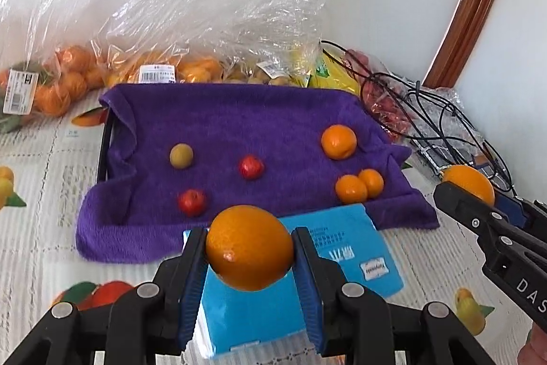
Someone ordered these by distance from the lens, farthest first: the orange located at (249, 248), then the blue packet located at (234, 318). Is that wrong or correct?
wrong
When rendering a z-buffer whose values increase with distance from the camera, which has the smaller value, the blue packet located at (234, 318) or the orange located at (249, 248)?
the orange
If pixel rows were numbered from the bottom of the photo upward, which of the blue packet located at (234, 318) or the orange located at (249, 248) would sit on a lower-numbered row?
the blue packet
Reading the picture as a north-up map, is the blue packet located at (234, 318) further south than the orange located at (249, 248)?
yes
